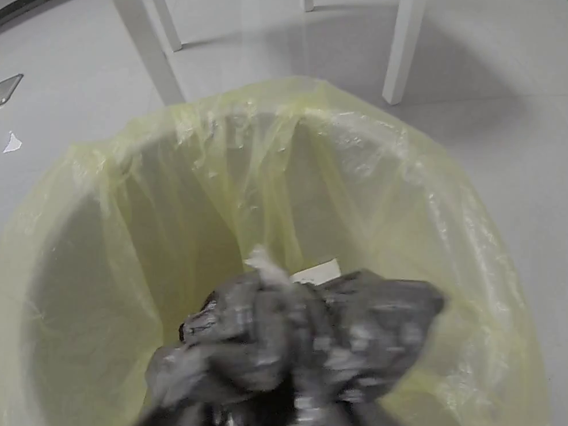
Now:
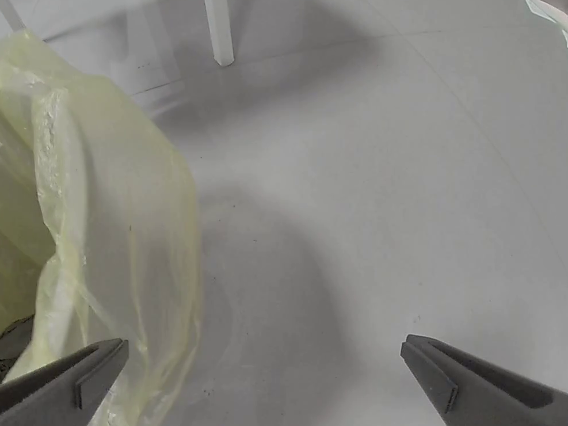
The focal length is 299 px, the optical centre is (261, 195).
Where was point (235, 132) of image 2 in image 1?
hidden
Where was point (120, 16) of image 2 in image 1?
[276, 34]
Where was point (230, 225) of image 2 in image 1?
hidden
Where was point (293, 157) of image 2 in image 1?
hidden
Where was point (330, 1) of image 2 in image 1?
[479, 50]
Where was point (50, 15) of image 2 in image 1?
[194, 20]
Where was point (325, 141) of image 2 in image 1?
[490, 198]
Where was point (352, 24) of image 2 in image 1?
[503, 78]
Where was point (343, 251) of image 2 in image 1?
hidden
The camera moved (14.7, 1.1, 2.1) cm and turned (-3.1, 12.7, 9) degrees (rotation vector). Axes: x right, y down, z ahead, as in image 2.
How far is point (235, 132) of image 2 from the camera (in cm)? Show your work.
Same point in image 1: hidden, so can't triangulate
Depth ≈ 41.2 cm
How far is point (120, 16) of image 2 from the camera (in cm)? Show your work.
Same point in image 1: (276, 34)
Lens distortion: too large to triangulate
Depth ≈ 56.9 cm
